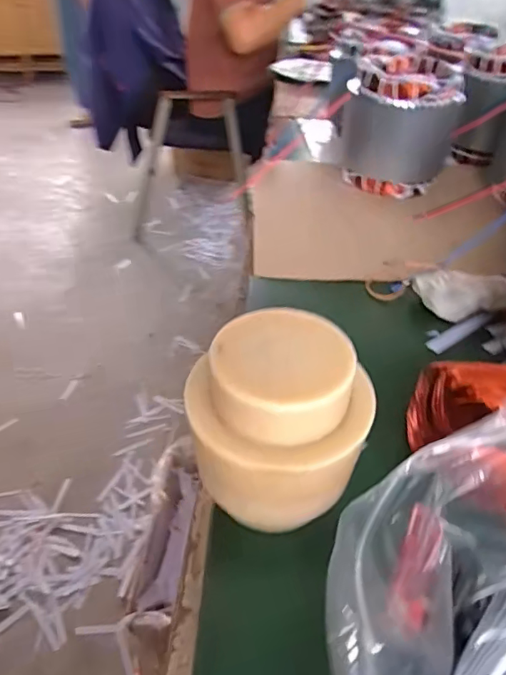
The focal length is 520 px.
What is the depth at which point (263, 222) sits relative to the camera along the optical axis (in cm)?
88.0

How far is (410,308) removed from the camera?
0.573 m

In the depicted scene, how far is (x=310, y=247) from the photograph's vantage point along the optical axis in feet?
2.920

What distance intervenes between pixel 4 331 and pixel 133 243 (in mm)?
778

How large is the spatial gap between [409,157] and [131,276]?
5.168 ft

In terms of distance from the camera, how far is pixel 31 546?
1160mm

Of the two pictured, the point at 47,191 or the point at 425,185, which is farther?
the point at 47,191

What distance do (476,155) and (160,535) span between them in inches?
34.56

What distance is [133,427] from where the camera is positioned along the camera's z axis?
143.8cm

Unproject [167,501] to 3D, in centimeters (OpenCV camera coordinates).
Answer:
(-16.5, 31.6, 100.3)

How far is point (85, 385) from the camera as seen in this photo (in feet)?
5.190

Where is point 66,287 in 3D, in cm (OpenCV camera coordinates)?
(-73.2, -19.4, 206.0)

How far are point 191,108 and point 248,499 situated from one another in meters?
2.049

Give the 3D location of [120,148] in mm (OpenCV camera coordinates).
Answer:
(-562, -804, 2237)

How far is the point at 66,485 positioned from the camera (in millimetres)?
1291

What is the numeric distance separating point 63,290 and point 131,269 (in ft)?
0.983

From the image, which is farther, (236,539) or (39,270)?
(39,270)

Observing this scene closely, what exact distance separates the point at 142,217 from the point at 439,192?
74.39 inches

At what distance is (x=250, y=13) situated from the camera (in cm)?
167.9

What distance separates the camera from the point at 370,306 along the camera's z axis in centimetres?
58.7

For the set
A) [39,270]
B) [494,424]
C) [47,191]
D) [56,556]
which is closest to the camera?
[494,424]

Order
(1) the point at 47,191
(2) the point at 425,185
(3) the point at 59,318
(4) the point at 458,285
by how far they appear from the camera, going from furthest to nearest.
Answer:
(1) the point at 47,191
(3) the point at 59,318
(2) the point at 425,185
(4) the point at 458,285

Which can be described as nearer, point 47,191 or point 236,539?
point 236,539
